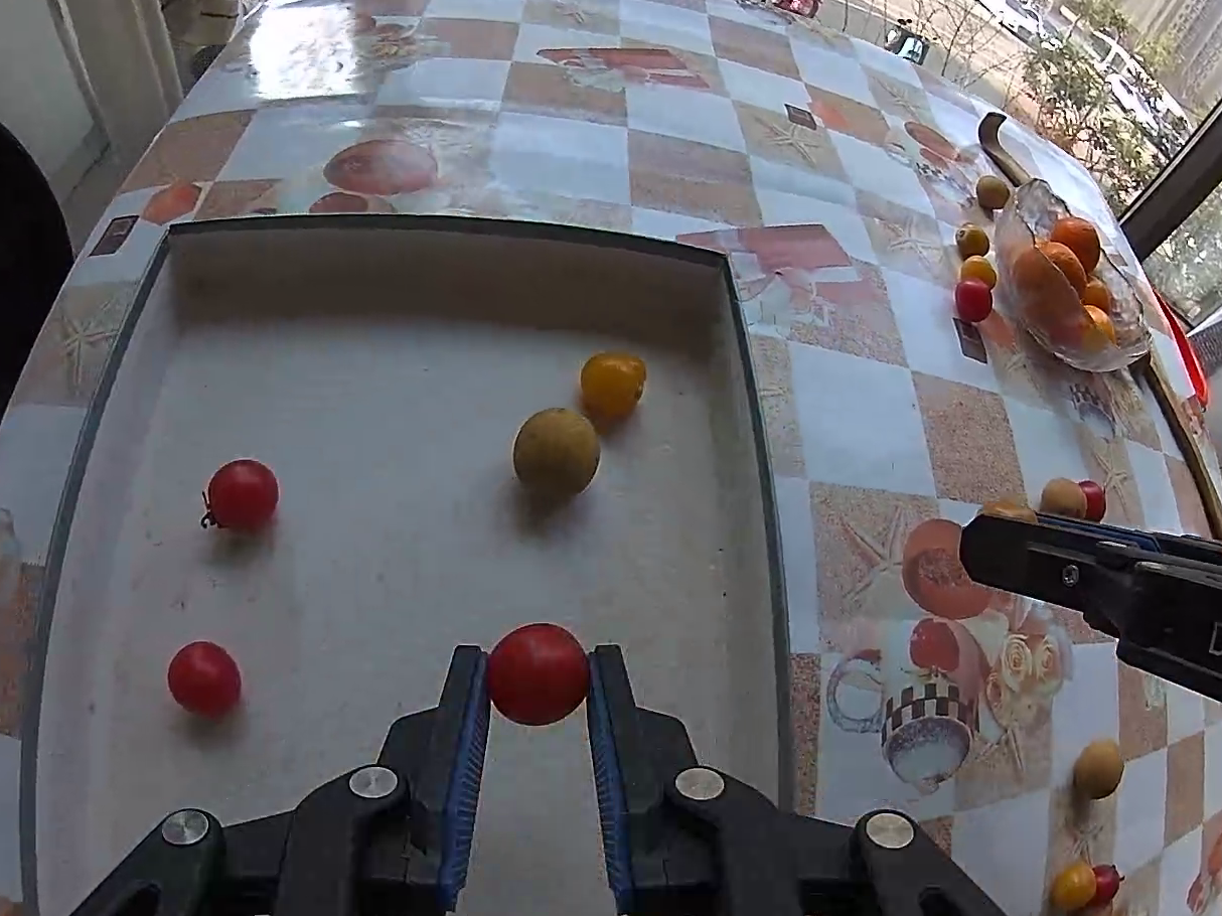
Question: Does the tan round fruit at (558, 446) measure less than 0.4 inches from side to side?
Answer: no

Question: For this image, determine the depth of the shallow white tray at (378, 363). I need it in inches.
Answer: approx. 8.2 inches

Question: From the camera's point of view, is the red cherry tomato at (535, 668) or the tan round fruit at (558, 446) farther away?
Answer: the tan round fruit

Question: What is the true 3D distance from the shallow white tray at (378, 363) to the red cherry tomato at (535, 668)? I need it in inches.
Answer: approx. 5.3 inches

